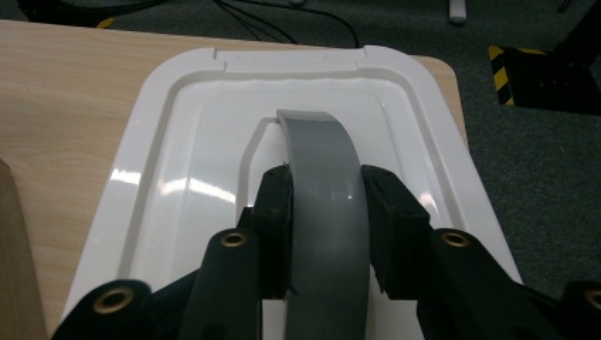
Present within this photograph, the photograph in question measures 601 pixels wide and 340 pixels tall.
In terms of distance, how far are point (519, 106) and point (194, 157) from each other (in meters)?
1.25

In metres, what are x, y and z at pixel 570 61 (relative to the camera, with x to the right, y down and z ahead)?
(0.943, -0.378, 1.067)

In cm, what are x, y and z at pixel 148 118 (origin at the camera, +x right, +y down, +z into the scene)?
(-10.3, -3.5, 20.7)

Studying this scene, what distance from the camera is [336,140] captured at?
11.7cm

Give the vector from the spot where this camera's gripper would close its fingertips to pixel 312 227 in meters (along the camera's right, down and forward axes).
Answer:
(-0.005, 0.010, -0.026)

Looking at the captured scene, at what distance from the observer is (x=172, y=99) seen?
223 mm

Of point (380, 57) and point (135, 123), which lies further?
point (380, 57)

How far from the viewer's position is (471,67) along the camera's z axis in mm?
1203

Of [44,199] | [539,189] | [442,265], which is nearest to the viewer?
[442,265]

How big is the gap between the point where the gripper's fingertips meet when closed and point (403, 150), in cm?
11.5

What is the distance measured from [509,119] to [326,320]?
1231 millimetres

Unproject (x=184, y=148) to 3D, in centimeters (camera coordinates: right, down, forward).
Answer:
(-7.7, -1.5, 20.5)

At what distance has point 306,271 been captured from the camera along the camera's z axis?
8.3cm

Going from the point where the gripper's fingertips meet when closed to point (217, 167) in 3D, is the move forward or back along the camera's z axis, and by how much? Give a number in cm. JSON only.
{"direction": "forward", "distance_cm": 8.5}

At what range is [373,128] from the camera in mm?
216

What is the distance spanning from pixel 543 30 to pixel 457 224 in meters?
1.63

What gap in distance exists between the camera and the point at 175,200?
186 millimetres

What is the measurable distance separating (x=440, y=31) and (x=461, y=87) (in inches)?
13.45

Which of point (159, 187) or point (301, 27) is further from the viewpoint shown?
point (301, 27)

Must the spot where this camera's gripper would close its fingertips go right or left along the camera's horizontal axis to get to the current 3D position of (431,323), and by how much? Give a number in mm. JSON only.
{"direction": "right", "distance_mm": 21}

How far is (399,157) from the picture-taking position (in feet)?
0.67

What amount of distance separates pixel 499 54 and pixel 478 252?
58.11 inches

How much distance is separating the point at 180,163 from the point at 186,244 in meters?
0.06

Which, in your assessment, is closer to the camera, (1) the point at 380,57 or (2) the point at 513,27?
(1) the point at 380,57

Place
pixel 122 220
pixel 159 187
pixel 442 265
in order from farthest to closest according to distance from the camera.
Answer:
pixel 159 187, pixel 122 220, pixel 442 265

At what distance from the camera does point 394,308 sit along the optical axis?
159 mm

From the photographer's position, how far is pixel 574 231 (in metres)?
0.85
